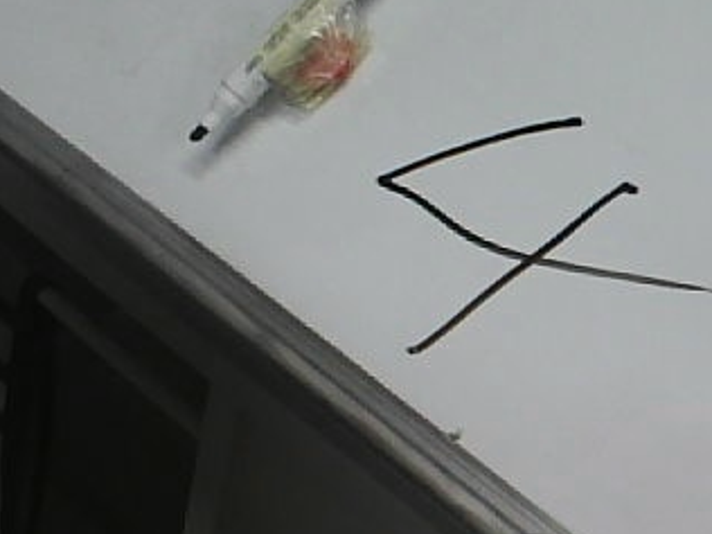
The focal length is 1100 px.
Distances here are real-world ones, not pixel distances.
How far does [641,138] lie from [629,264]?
2.06 inches

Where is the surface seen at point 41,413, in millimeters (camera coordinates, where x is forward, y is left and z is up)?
(671, 180, -86)

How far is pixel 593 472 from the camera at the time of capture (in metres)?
0.365

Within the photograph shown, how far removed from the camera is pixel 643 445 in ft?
1.189

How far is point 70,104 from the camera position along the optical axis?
518mm

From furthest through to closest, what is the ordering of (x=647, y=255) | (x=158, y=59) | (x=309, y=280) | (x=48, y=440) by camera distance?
1. (x=48, y=440)
2. (x=158, y=59)
3. (x=309, y=280)
4. (x=647, y=255)

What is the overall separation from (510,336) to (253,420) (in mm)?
169

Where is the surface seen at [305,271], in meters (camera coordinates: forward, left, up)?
(0.439, 0.019, -0.002)

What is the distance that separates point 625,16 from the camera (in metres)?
0.435

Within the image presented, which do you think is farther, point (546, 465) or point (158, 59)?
point (158, 59)

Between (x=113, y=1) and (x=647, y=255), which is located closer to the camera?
(x=647, y=255)

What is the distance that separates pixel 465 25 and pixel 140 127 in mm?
147

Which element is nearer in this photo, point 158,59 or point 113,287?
point 158,59

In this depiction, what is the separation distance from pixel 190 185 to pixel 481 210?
12.8cm

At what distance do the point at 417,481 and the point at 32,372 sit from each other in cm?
33.8

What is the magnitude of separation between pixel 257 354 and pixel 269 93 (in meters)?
0.120

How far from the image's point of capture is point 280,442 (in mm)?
513

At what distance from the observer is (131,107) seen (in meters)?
0.505

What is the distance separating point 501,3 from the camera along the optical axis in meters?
0.459

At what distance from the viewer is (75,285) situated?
1.983 feet

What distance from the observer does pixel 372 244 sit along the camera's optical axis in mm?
434

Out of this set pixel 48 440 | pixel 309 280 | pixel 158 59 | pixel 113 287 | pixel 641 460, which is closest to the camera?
pixel 641 460

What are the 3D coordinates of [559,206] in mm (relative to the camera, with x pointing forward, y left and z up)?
(411, -76, 23)
